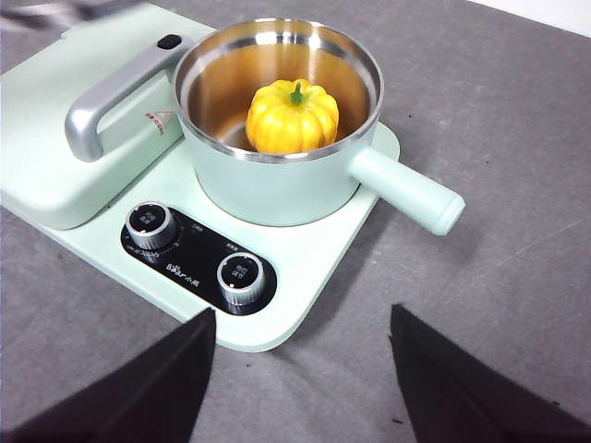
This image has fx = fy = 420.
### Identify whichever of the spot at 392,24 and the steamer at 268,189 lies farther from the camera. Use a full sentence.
Between the steamer at 268,189 and the spot at 392,24, the one that lies farther from the camera is the spot at 392,24.

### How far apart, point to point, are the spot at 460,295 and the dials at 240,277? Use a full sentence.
The estimated distance from the dials at 240,277 to the spot at 460,295 is 202 millimetres.

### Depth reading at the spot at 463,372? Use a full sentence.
Seen from the camera, the spot at 463,372 lies at a depth of 83 millimetres.

